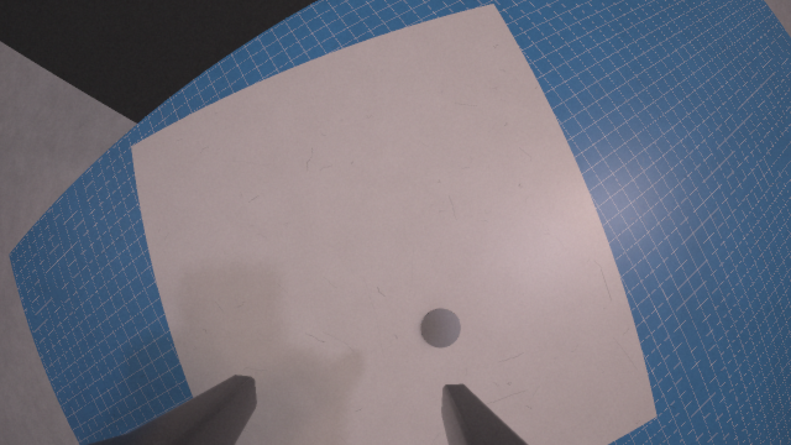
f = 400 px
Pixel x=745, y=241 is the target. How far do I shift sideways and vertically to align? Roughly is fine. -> Right: 24 cm, up: 3 cm
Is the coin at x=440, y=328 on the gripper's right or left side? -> Right
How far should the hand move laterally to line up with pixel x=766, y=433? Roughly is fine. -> Right: 28 cm
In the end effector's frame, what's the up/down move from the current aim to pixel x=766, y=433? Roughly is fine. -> Down: 11 cm
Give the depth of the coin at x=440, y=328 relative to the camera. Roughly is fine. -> About 19 cm
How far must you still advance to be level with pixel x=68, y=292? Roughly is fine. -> About 11 cm
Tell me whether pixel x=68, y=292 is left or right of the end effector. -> Left
